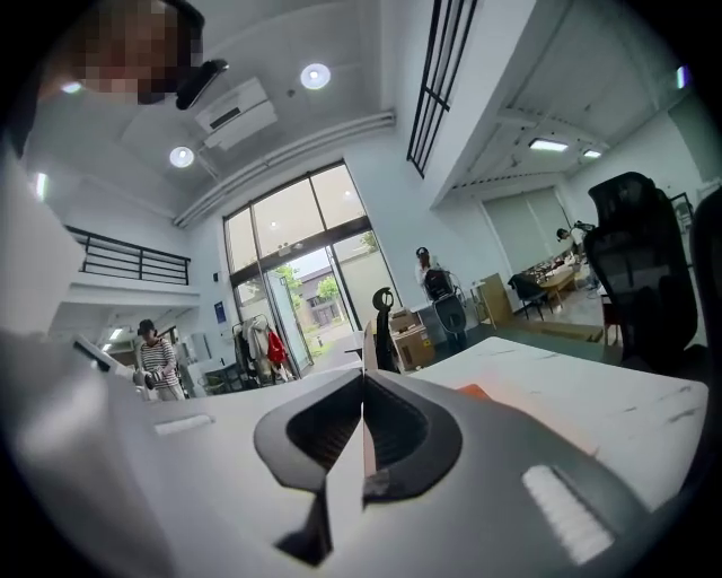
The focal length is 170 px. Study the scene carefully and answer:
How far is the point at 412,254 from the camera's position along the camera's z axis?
288.5 centimetres

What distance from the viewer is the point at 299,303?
11.639ft

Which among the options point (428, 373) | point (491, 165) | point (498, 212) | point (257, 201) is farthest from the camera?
point (257, 201)

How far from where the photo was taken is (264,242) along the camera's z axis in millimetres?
3356

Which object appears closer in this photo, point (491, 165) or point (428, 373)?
point (428, 373)

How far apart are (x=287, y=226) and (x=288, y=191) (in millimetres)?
917

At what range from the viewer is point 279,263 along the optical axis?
3241 mm

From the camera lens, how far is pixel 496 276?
8.572 feet

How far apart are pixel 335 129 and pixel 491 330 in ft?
15.055

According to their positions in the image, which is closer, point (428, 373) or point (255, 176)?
point (428, 373)

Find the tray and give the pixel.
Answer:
(474, 392)

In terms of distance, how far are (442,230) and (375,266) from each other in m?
1.413

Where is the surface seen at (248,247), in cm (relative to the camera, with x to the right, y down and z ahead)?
(-259.5, -85.8, 333.6)

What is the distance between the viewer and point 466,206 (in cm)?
278.8

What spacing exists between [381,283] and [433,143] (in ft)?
8.361

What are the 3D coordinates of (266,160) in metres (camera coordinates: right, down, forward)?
(-2.005, -2.576, 2.736)

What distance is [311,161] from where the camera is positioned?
10.377 ft

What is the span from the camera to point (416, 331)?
2124 millimetres
